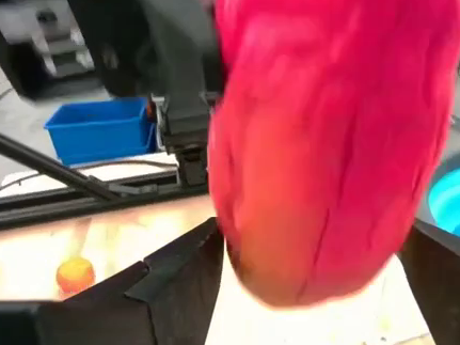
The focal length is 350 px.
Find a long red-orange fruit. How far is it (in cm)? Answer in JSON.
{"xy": [343, 46], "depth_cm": 5.9}
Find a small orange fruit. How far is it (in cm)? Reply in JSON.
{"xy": [75, 270], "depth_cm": 42.9}
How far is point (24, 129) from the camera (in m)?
2.724
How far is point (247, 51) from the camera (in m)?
0.064
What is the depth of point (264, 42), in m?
0.062
